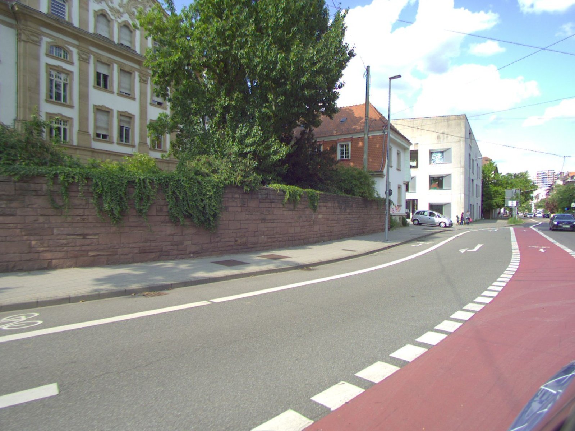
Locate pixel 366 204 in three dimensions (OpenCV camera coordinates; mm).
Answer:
(5082, -671, 23353)

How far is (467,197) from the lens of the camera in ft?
156

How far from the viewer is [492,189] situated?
72750 millimetres

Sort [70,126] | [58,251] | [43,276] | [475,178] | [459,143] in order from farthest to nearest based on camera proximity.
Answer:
[475,178] > [459,143] > [70,126] > [58,251] > [43,276]

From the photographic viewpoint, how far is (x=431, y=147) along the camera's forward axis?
4867 cm

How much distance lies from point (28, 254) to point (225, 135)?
10.6 metres

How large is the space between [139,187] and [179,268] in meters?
2.55

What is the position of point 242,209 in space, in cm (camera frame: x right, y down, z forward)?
(-166, -21, 1285)

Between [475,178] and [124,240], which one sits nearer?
[124,240]

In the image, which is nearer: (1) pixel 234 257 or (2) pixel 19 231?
(2) pixel 19 231

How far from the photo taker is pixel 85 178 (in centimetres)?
901

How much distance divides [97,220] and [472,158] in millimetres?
55043

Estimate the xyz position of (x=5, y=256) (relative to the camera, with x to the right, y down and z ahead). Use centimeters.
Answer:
(-666, 93, 807)

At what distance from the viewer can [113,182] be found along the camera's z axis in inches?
370

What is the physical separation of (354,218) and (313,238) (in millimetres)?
5291

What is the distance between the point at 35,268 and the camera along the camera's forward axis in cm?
839

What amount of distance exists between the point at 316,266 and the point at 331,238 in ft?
25.0

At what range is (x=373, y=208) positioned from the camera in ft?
80.5

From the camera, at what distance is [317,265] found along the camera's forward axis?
456 inches

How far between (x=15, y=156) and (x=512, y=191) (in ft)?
256

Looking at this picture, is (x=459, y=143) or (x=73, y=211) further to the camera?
(x=459, y=143)

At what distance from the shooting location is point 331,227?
61.8 feet

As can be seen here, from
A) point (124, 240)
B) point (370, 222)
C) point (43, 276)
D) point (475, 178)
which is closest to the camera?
point (43, 276)
